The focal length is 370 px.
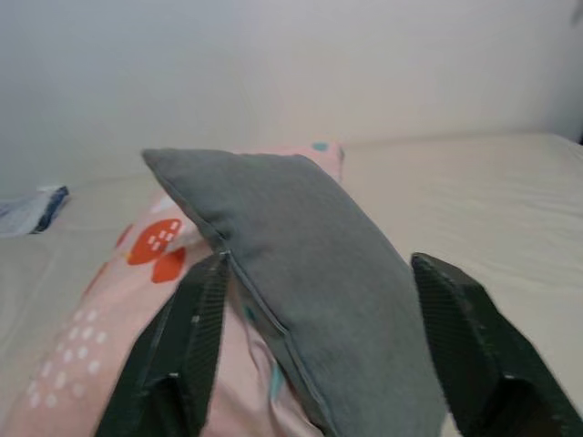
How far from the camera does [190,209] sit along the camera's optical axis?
1.186 ft

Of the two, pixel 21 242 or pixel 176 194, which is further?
pixel 21 242

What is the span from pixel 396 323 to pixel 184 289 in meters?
0.298

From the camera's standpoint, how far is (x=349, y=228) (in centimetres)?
39.8

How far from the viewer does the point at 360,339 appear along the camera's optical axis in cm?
31.8

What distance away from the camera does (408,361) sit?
326 mm

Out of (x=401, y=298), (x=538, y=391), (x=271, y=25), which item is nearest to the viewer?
(x=538, y=391)

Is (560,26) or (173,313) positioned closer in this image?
(173,313)

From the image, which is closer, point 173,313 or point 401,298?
point 173,313

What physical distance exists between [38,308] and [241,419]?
20.24 inches

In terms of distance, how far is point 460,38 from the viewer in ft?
3.000

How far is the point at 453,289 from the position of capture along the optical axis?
8.8 cm

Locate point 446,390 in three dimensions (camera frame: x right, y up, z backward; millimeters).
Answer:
(38, -43, -86)

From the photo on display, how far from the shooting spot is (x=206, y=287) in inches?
3.48

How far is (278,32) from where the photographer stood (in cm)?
86.5

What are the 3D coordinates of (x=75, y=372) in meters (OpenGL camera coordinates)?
(-0.226, -0.171, -0.387)

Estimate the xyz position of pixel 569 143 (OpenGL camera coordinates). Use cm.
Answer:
(79.9, 19.6, -101.7)

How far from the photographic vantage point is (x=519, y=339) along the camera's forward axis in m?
0.073

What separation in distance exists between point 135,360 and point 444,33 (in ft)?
3.441

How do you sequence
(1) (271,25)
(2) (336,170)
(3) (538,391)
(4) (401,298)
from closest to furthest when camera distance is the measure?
(3) (538,391)
(4) (401,298)
(2) (336,170)
(1) (271,25)

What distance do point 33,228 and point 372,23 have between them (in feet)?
3.169

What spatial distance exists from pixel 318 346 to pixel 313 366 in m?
0.017
